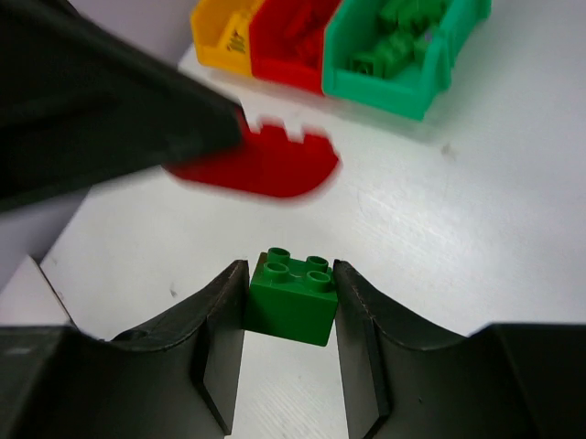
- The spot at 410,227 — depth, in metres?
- About 0.348 m.
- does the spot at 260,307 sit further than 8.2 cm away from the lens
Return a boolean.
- True
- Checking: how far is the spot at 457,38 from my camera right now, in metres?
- About 0.336 m.
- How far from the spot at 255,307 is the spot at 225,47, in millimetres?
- About 490 mm.
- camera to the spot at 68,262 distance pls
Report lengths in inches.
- About 22.6 in.
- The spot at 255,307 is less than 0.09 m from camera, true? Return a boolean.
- False
